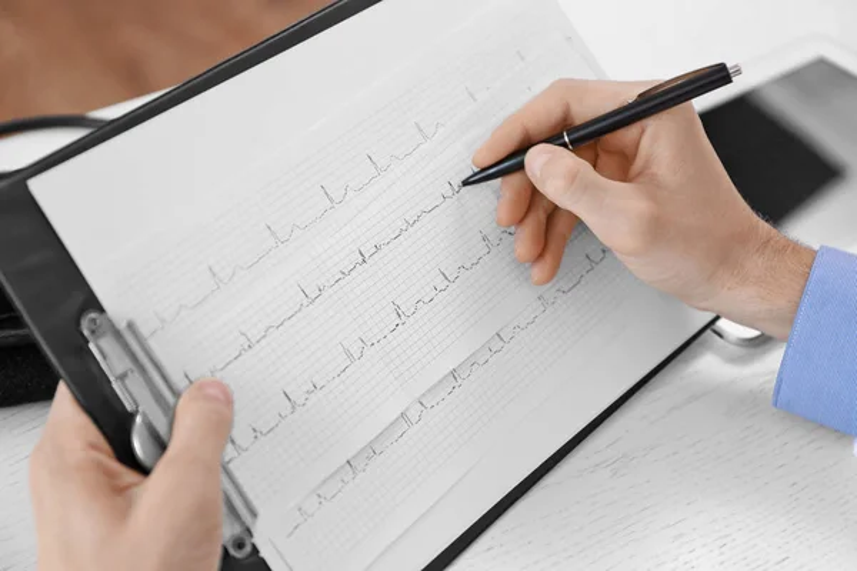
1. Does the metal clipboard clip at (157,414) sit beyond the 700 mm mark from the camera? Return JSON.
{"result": false}
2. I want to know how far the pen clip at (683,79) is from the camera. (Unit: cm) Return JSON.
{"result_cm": 53.2}
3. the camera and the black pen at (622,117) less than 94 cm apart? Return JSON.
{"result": true}
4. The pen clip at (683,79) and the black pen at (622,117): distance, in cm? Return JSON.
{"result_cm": 3.3}
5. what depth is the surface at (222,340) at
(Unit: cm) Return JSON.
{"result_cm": 48.5}
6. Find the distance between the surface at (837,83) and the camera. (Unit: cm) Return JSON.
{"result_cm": 66.8}
